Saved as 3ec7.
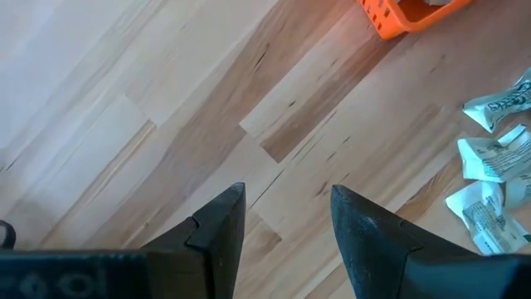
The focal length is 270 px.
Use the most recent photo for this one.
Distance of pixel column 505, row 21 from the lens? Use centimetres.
Looks like 19.1 cm.

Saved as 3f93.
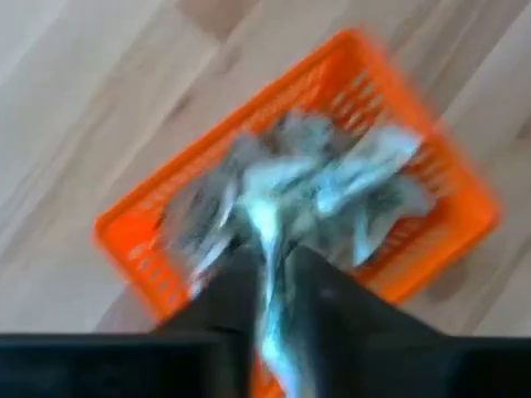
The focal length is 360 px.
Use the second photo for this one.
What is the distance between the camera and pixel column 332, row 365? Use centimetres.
Roughly 7.2 cm.

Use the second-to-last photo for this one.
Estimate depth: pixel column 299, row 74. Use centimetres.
Looks like 20.5 cm.

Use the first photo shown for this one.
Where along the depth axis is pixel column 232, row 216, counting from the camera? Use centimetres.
Estimated at 8.1 cm.

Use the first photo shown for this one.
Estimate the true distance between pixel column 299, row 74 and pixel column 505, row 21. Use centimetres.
Best guess: 15.1 cm.

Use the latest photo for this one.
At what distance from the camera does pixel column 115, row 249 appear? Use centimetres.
That's 15.6 cm.

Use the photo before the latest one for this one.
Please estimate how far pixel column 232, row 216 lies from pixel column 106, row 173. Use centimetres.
My estimate is 18.7 cm.

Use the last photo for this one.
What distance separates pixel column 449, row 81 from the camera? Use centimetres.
The depth is 22.8 cm.

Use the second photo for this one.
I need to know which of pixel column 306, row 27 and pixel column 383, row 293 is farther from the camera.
My answer is pixel column 306, row 27.

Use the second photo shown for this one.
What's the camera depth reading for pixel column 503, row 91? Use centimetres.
Approximately 23.0 cm.

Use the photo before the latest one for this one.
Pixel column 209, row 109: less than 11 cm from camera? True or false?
false

